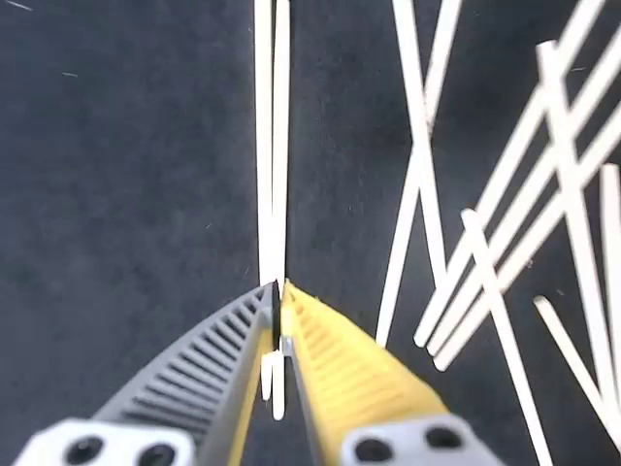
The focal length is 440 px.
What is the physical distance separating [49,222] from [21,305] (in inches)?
1.93

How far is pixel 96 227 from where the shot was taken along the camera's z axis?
7.75 inches

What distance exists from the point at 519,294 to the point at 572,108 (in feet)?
0.264

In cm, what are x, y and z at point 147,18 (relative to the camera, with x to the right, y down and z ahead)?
(-5.6, -7.7, 16.3)

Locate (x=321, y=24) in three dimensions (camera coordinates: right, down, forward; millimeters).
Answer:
(8, -74, 161)

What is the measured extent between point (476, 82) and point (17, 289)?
222 millimetres

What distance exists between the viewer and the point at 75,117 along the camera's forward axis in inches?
7.03

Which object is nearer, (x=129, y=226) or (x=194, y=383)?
(x=194, y=383)

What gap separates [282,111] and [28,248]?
13.3 centimetres

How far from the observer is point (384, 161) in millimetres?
178

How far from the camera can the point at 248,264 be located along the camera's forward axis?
199 mm

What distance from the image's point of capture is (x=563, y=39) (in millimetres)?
158

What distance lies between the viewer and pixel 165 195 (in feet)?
0.621

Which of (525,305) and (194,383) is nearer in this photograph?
(194,383)

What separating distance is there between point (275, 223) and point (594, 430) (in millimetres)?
193

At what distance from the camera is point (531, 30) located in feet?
0.517

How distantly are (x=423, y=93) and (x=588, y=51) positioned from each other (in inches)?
2.34

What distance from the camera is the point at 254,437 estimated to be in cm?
23.6

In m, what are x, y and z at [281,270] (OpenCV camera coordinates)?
(-0.008, 0.019, 0.197)

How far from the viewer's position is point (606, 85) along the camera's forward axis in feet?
0.534

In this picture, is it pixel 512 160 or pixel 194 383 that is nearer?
pixel 194 383
